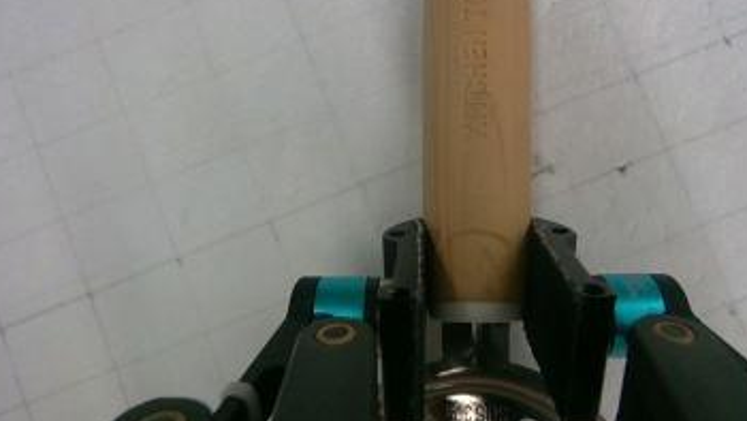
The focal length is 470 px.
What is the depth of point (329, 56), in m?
0.113
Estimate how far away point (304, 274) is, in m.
0.110
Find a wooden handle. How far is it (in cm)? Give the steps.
Location: (474, 13)
Edges: (425, 153), (530, 153)
Apparent span = 530 - 425 = 105 px
Physical span ≈ 2.0 cm
Depth = focal length * physical span / apparent span = 470 * 2.0 / 105 = 9.0 cm
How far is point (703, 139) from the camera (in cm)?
10.9
